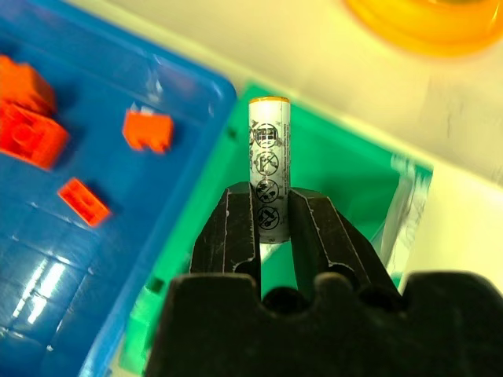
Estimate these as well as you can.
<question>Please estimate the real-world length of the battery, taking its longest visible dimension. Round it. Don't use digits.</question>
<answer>Five centimetres.</answer>
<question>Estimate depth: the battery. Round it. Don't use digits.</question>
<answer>Ten centimetres.</answer>
